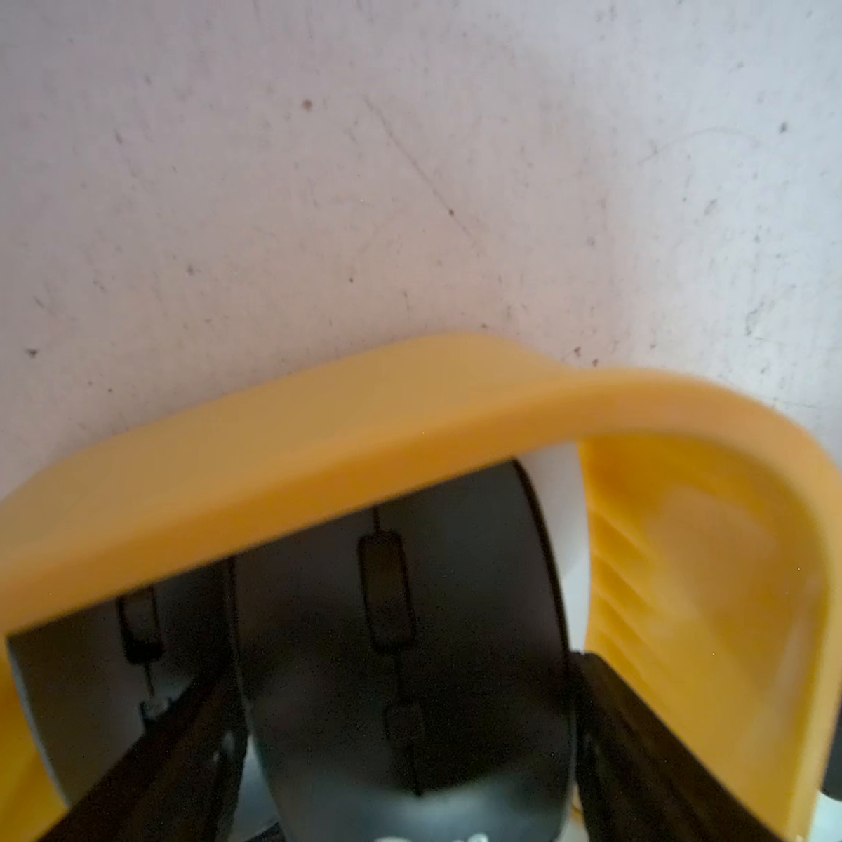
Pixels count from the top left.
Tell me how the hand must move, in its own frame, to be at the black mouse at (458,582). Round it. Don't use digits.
Right: one centimetre / up: three centimetres / back: one centimetre
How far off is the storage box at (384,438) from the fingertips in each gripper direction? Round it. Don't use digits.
Left: zero centimetres / up: seven centimetres / back: two centimetres
